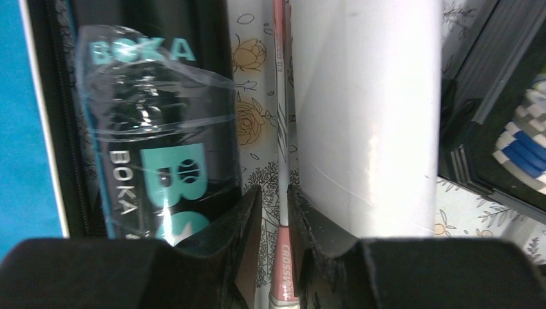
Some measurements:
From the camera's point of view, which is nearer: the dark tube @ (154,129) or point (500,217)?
dark tube @ (154,129)
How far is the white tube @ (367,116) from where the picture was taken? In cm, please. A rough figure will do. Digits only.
11
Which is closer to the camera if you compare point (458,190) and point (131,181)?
point (131,181)
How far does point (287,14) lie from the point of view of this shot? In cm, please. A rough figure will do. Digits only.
13
